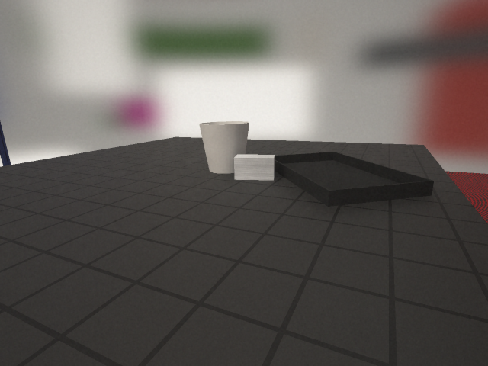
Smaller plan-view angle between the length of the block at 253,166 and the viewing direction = 80 degrees
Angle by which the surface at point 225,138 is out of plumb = 9 degrees
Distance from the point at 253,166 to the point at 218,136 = 7.9 cm
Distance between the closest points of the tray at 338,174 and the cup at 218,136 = 4.5 cm
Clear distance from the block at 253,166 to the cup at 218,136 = 1.4 cm
